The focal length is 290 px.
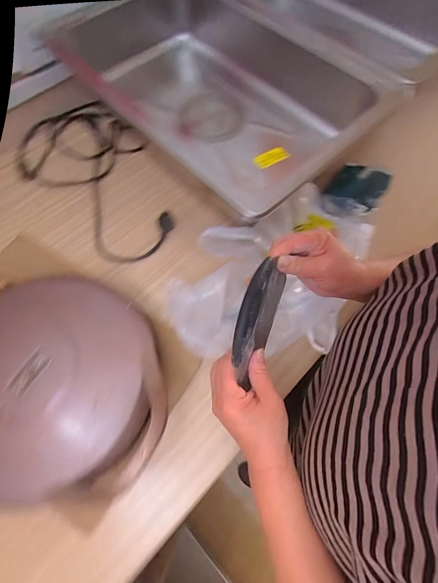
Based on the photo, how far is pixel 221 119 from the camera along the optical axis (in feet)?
2.007

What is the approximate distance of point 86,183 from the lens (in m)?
0.584

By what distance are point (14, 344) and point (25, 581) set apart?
294mm

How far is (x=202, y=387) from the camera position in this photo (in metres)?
0.443

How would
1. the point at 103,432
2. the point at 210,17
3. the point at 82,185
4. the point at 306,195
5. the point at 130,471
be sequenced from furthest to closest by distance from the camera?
the point at 210,17
the point at 82,185
the point at 306,195
the point at 103,432
the point at 130,471

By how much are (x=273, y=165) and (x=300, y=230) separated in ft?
0.443

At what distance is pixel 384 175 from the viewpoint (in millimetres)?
563

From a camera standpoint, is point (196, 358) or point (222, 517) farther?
point (222, 517)

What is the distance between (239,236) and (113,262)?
237mm

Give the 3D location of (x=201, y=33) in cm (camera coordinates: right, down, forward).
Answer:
(-4.1, -61.2, 69.4)

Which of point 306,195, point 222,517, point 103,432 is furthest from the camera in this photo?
point 222,517

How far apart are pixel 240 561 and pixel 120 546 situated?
3.138 feet

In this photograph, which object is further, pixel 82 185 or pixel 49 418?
pixel 82 185

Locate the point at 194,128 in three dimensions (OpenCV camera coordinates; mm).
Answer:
(-49, -329, 590)

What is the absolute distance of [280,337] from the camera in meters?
0.448

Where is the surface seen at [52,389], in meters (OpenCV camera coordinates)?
(-0.200, 0.118, 0.353)

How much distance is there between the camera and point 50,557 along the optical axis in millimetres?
374

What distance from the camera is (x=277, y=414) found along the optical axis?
0.287 m

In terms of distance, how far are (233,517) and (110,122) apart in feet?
4.458

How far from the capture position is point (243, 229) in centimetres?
48.7

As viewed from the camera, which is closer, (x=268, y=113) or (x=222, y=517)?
(x=268, y=113)

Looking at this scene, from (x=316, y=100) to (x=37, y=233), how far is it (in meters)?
0.692

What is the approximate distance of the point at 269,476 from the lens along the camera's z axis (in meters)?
0.276
